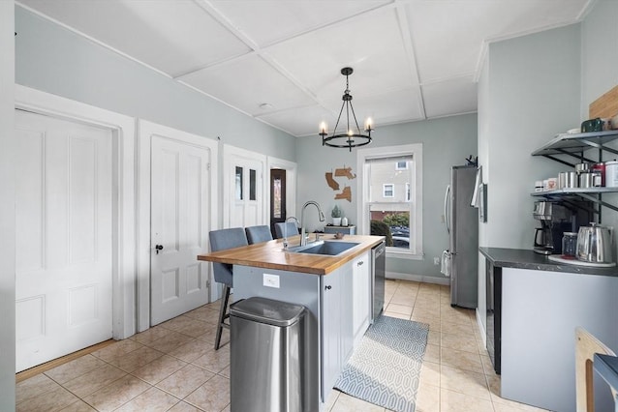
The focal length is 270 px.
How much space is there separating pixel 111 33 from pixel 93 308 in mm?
2409

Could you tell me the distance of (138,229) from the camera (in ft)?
8.81

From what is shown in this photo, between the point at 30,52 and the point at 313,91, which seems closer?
the point at 30,52

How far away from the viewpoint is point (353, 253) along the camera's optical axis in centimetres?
205

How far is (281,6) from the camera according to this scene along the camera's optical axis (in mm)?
1918

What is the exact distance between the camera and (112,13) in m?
2.00

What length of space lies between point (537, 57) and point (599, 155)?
0.96 m

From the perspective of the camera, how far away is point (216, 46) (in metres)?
2.41

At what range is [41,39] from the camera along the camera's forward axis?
202 centimetres

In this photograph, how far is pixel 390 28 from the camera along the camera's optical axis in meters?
2.16

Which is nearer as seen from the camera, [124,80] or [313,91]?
[124,80]

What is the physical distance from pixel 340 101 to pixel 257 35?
1.69 m

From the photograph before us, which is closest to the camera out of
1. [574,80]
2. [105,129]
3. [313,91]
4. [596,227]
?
[596,227]

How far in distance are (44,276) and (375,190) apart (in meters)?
4.45

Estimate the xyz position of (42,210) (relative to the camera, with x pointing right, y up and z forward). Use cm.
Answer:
(-213, -4, 214)

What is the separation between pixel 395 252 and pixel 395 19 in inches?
140

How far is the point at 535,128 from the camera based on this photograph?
221 centimetres

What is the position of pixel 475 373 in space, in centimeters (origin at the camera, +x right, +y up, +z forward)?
(127, -128, 204)

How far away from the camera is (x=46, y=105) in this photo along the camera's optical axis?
2053 mm

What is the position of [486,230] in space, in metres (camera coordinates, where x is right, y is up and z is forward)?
(1.62, -0.23, 2.43)

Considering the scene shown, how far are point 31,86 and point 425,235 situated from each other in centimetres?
488

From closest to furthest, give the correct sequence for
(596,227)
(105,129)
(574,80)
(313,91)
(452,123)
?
1. (596,227)
2. (574,80)
3. (105,129)
4. (313,91)
5. (452,123)
